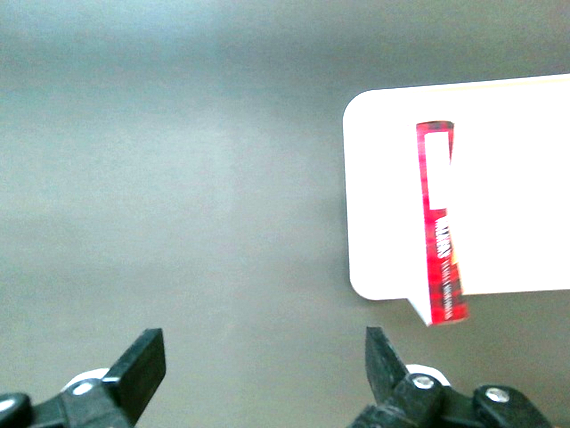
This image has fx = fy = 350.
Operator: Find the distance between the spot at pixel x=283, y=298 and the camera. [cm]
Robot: 47.2 cm
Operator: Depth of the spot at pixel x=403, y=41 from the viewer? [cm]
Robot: 41.4 cm
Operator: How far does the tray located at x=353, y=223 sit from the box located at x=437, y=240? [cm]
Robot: 12.6 cm
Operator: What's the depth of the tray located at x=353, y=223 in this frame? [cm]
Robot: 44.8 cm
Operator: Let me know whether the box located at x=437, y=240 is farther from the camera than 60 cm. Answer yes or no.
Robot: no
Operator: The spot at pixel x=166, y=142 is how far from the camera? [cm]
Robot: 44.7 cm
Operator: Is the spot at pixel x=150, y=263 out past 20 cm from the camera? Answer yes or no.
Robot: yes
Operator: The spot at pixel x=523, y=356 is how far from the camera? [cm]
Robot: 46.7 cm
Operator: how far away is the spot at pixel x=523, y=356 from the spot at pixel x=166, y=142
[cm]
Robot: 55.8 cm
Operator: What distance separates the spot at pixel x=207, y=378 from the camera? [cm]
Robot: 49.4 cm
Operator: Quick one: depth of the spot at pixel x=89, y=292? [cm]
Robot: 48.5 cm
